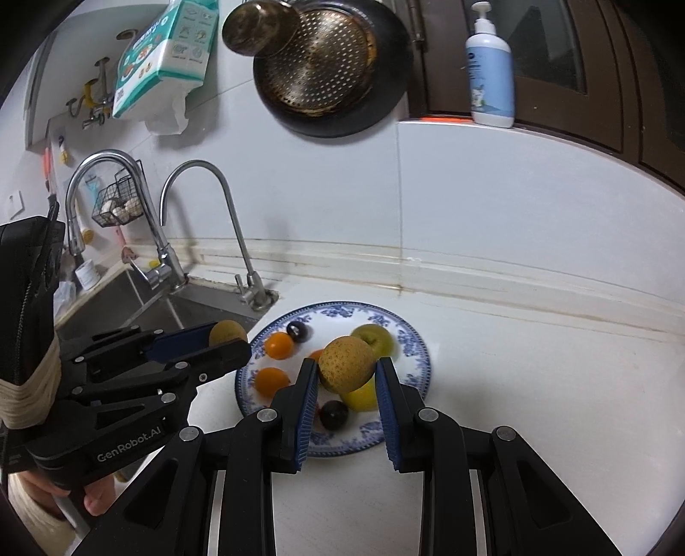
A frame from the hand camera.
Suppose someone stood far beyond both objects, looking straight back toward the camera. Which would be farther from them, the faucet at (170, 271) or the speckled yellow fruit at (348, 359)?
the speckled yellow fruit
If the wrist camera rolled 180 degrees about its lens axis, on which side of the faucet would the speckled yellow fruit at (348, 359) appear, left or right?
left
With the origin at the faucet and x increasing to the left in the image, is the speckled yellow fruit at (348, 359)'s x coordinate negative or positive?
negative
Suppose the faucet and the speckled yellow fruit at (348, 359) were aligned directly in front of the lens, one behind the other. Which would hide the other, the speckled yellow fruit at (348, 359) or the faucet?
the speckled yellow fruit
Reading the image from its top edge downward, does the faucet come before the speckled yellow fruit at (348, 359)?
yes
